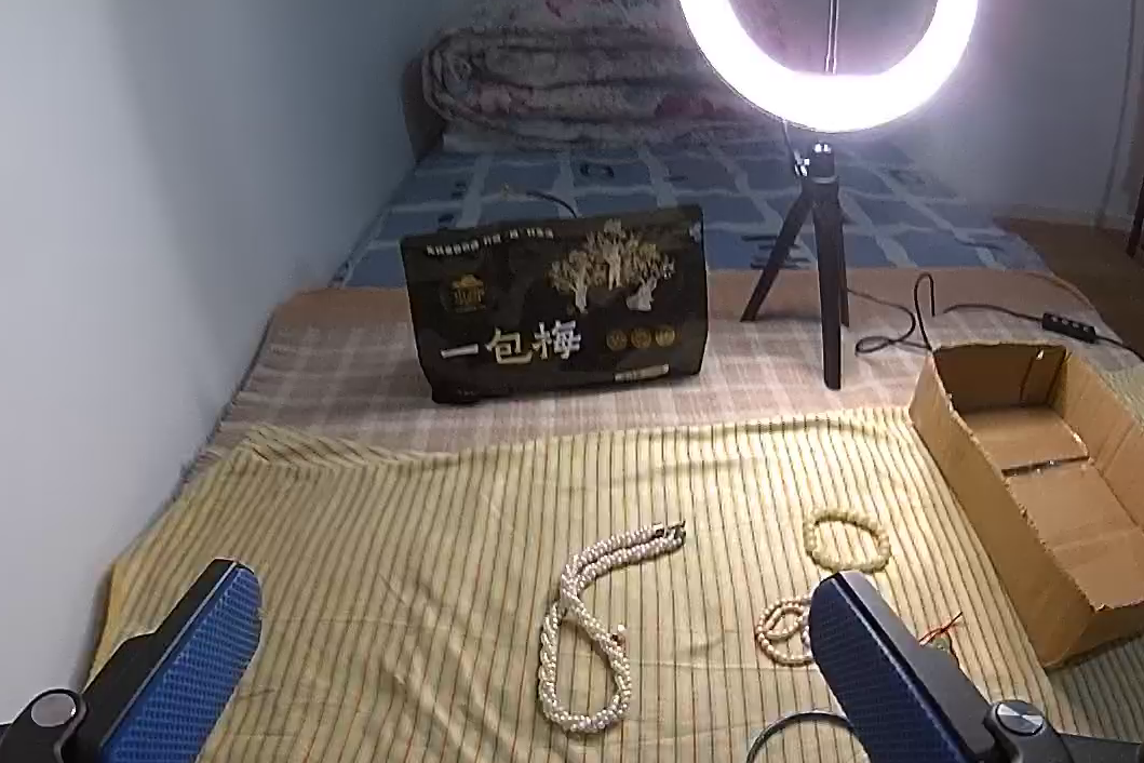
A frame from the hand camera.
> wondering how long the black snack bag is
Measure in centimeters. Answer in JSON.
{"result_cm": 23.6}
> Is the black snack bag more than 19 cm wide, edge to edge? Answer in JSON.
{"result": false}
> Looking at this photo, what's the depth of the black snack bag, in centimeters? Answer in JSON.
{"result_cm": 52.4}
